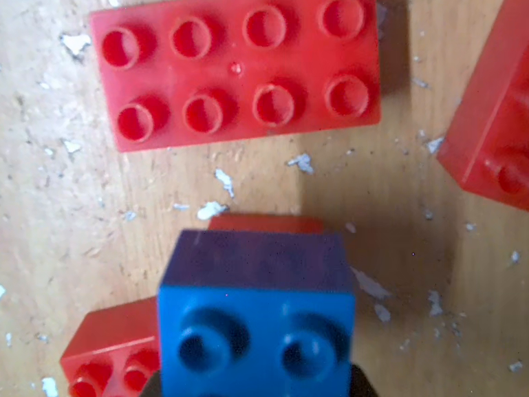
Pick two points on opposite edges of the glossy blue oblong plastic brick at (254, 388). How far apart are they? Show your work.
True size ~ 3.1 cm
Edges: (162, 386), (348, 392)
Size in the image = sqrt((348 - 162)**2 + (392 - 386)**2) = 186 px
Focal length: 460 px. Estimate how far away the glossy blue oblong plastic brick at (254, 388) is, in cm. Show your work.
Distance = focal length * true size / size in the image = 460 * 3.1 / 186 = 7.7 cm
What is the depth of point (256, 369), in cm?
7.6
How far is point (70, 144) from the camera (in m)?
0.13
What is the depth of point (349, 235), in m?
0.13
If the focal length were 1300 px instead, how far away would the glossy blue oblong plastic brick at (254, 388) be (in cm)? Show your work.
Distance = focal length * true size / size in the image = 1300 * 3.1 / 186 = 21.7 cm
